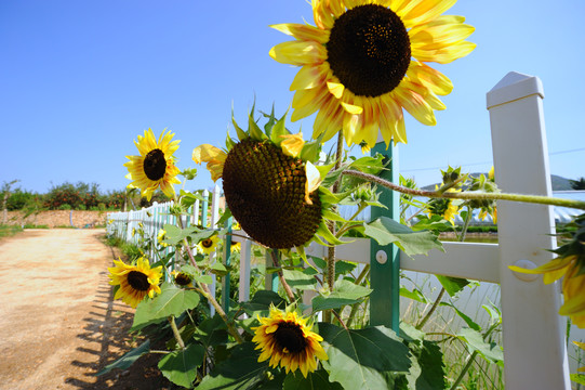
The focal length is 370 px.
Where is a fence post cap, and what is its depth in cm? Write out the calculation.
Location: (514, 89)
Opposite edges: (487, 96), (541, 81)
Span in the image = √((541 − 487)² + (96 − 81)²) = 56 px
Real span ≈ 10.0 cm
Depth = focal length × real span ÷ span in the image = 370 × 10.0 ÷ 56 = 66.1 cm
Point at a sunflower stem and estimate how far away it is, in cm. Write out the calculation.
Location: (332, 231)
Opposite edges: (328, 322), (341, 131)
Span in the image = √((341 − 328)² + (322 − 131)²) = 191 px
Real span ≈ 37.2 cm
Depth = focal length × real span ÷ span in the image = 370 × 37.2 ÷ 191 = 72.1 cm
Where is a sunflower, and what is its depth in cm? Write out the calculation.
Location: (271, 184)
Opposite edges: (234, 120), (321, 243)
Span in the image = √((321 − 234)² + (243 − 120)²) = 151 px
Real span ≈ 21.4 cm
Depth = focal length × real span ÷ span in the image = 370 × 21.4 ÷ 151 = 52.4 cm
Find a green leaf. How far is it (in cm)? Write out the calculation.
Location: (401, 236)
Opposite edges: (363, 225), (443, 249)
Span in the image = √((443 − 363)² + (249 − 225)²) = 84 px
Real span ≈ 13.7 cm
Depth = focal length × real span ÷ span in the image = 370 × 13.7 ÷ 84 = 60.3 cm
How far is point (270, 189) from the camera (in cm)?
51.1
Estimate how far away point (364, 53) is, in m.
0.54
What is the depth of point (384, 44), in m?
0.54
